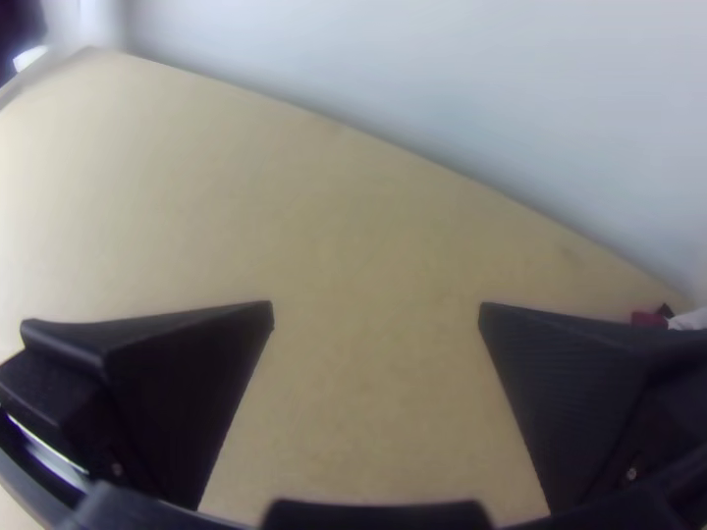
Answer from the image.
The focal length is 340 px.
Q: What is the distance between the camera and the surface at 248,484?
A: 174 millimetres
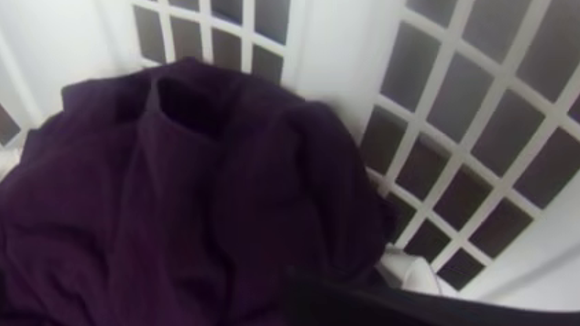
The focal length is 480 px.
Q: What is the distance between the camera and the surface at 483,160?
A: 167 millimetres
